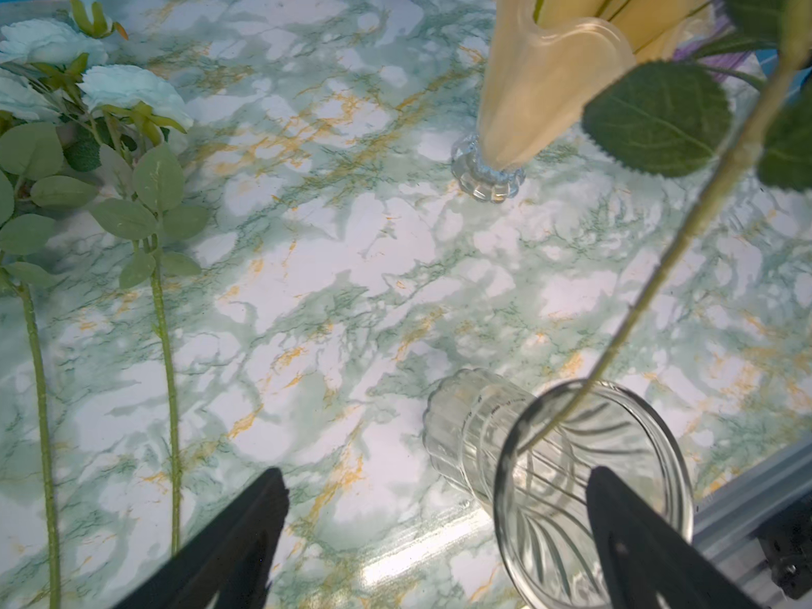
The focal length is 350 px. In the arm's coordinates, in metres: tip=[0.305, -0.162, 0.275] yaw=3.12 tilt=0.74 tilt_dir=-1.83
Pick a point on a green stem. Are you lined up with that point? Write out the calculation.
Green stem: at (20, 290)
Going straight down, the gripper lands at: (375, 410)
Error right in the picture: about -0.305 m
Error up in the picture: about 0.097 m
Picture right, in the arm's axes = (cos(yaw), sin(yaw)) = (cos(3.12), sin(3.12)) = (-1.000, 0.022)
Picture up, in the arm's axes = (-sin(yaw), cos(yaw)) = (-0.022, -1.000)
Move = error right * picture right + error up * picture up = -0.305 * (-1.000, 0.022) + 0.097 * (-0.022, -1.000) = (0.303, -0.104) m
New position = tip + move = (0.305, -0.162) + (0.303, -0.104) = (0.608, -0.266) m
Distance to move = sqrt(0.303^2 + (-0.104)^2) = 0.320 m
Lined up (within 0.02 m)? 0.320 >= 0.02, so no
